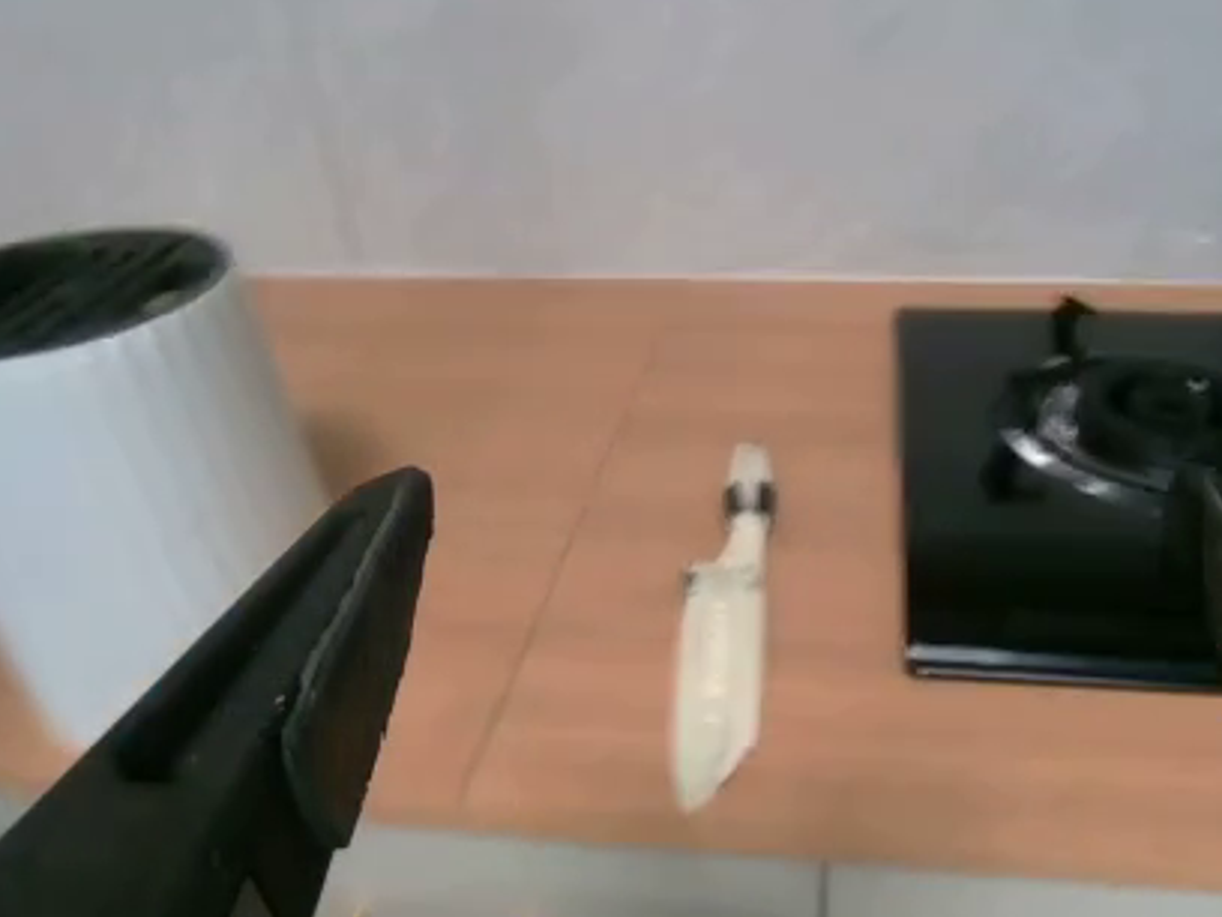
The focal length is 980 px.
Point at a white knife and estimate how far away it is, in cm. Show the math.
Location: (720, 639)
Edges: (682, 625), (766, 631)
Size in the image = √((766 − 682)² + (631 − 625)²) = 84 px
Physical size ≈ 4.3 cm
Depth = focal length × physical size ÷ size in the image = 980 × 4.3 ÷ 84 = 50.2 cm
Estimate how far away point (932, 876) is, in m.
0.402
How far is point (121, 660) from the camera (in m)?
0.434
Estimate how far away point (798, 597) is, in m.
0.524
